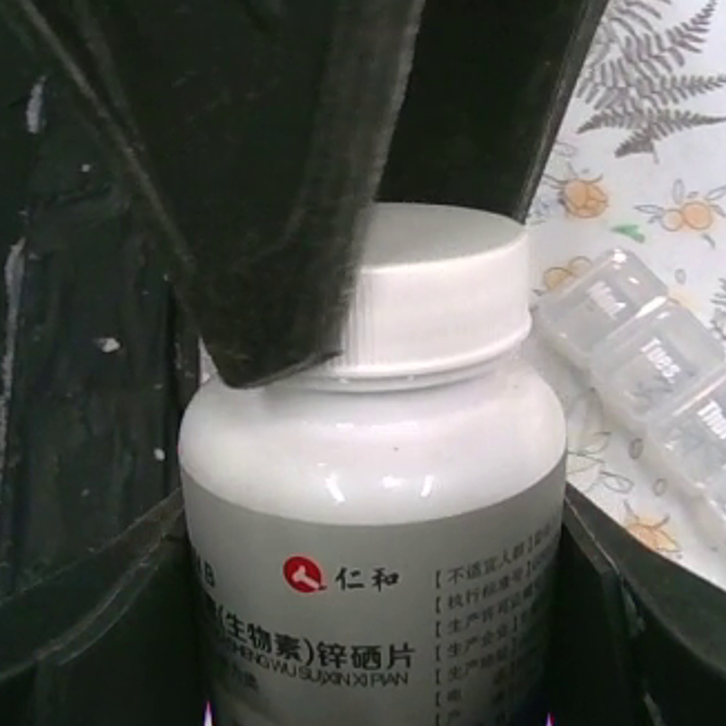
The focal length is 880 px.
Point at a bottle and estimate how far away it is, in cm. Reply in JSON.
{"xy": [373, 495], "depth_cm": 9.4}
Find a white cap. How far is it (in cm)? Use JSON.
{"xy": [442, 286], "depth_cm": 9.3}
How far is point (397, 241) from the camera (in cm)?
10.1
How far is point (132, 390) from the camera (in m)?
0.335
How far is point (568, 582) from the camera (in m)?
0.115
